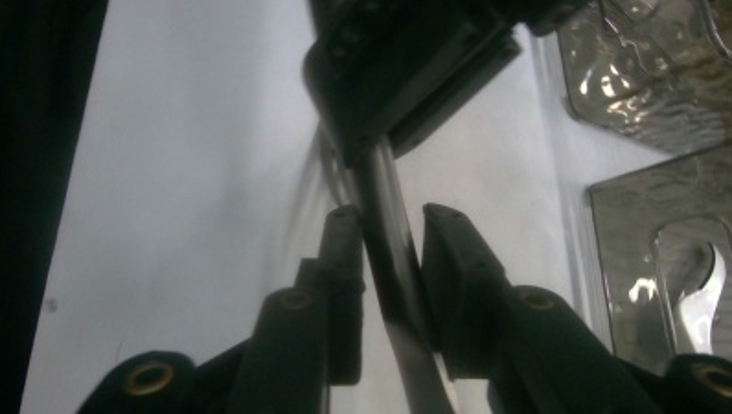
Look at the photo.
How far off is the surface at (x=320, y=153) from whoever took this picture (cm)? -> About 15.2 cm.
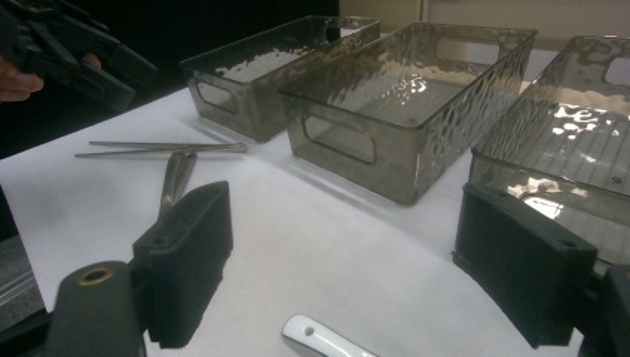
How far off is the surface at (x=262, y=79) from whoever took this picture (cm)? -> About 34.8 cm.
